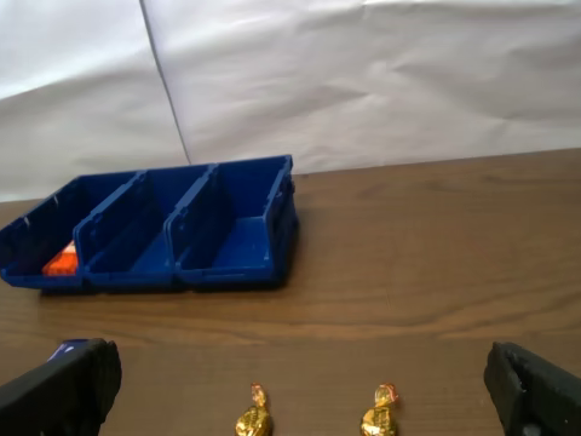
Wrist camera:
Say how far the spot at x=235, y=156 is from the spot at x=139, y=223. Measure in cm. Answer: Roughly 19.3 centimetres.
Along the camera's optical axis, how much farther is the spot at x=139, y=223 than the spot at x=339, y=412 in cm? Answer: Roughly 21.8 centimetres.
Quick one: depth of the spot at x=154, y=195 in cm? Answer: Roughly 51.5 centimetres.
distance from camera to the spot at x=235, y=156 in cm? Answer: Roughly 61.7 centimetres.
